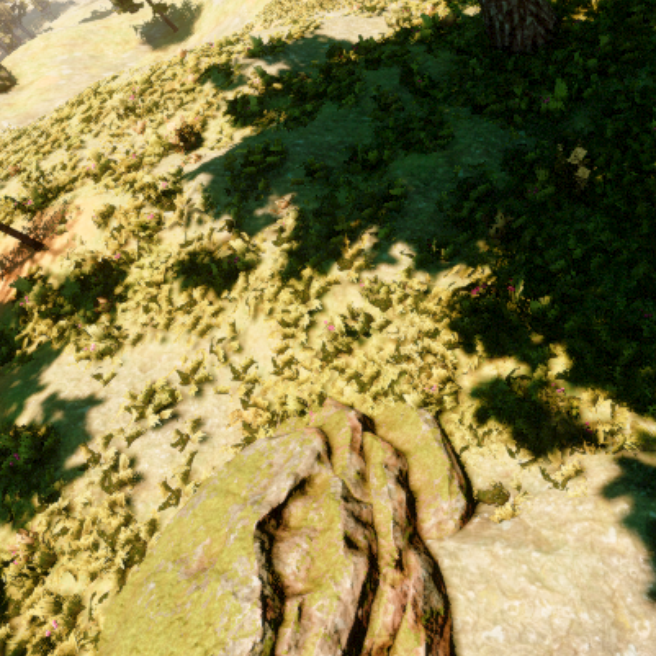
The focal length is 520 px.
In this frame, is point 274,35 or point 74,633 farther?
point 274,35

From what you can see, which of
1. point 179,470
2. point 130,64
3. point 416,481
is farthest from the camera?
point 130,64

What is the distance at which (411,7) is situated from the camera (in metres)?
13.6

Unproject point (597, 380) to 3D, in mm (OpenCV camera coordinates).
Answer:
(3137, 576, 6095)

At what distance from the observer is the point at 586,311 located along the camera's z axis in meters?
6.56

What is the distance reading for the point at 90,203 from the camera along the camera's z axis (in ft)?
33.9

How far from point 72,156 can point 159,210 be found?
4104mm

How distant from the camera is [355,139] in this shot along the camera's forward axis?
382 inches

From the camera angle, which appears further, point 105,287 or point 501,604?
point 105,287

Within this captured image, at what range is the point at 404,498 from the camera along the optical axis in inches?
211

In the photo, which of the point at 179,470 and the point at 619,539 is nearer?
the point at 619,539

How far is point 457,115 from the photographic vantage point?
30.8 ft

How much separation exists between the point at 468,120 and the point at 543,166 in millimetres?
1678

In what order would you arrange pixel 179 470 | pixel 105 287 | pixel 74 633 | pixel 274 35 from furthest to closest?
pixel 274 35
pixel 105 287
pixel 179 470
pixel 74 633

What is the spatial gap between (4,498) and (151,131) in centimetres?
788

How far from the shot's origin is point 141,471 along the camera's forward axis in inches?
284

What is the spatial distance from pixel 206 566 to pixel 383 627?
1.64 m

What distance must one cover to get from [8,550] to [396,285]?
6.07m

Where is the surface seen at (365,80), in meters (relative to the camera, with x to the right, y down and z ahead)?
(0.81, -5.29, 10.64)

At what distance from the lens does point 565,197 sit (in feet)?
25.5

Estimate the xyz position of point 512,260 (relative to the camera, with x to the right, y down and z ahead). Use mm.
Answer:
(2647, -987, 7350)

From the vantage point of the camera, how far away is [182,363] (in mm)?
8074

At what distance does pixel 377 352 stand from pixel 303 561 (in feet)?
10.5
